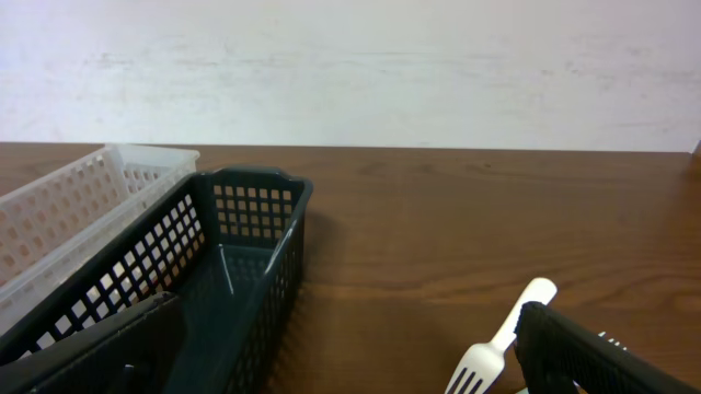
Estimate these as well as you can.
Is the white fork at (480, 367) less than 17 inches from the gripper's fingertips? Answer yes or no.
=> Yes.
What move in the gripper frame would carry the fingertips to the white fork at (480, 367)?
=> Right 3.7 inches / down 5.7 inches / forward 4.2 inches.
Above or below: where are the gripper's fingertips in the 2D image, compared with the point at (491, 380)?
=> Above.
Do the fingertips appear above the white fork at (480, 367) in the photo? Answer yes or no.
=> Yes.
